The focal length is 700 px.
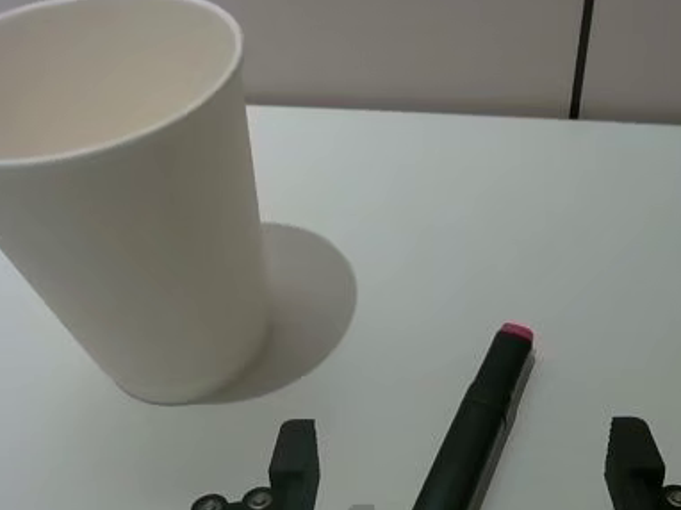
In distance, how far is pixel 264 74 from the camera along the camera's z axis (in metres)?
0.38

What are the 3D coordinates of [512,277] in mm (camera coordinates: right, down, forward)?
(70, 9, 279)

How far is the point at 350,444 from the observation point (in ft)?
0.76

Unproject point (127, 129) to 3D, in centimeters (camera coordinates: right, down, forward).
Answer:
(-7.2, -4.2, 25.0)

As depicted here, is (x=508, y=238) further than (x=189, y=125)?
Yes

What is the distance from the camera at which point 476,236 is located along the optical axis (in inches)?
11.74

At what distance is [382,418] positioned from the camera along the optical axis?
9.38 inches

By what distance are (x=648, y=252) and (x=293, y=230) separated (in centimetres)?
15.2

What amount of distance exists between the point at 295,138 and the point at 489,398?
192 mm

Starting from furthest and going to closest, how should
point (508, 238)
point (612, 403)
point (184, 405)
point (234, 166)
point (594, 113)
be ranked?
1. point (594, 113)
2. point (508, 238)
3. point (184, 405)
4. point (612, 403)
5. point (234, 166)

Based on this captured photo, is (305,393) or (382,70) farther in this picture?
(382,70)

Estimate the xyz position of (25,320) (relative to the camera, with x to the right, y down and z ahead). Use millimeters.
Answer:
(-124, 26, 292)

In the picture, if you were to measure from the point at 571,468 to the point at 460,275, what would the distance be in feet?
0.30

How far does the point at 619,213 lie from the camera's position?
0.30 meters

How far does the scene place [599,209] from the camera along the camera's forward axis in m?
0.30

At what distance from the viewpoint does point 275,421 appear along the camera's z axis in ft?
0.80

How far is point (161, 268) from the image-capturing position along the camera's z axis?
20.2 cm

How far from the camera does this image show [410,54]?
1.163ft

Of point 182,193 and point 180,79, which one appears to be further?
point 180,79

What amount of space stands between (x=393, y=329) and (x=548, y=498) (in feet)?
0.28

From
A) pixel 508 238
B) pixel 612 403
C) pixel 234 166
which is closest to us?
pixel 234 166

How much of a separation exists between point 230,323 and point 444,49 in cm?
18.8

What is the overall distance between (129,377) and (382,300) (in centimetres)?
9.7
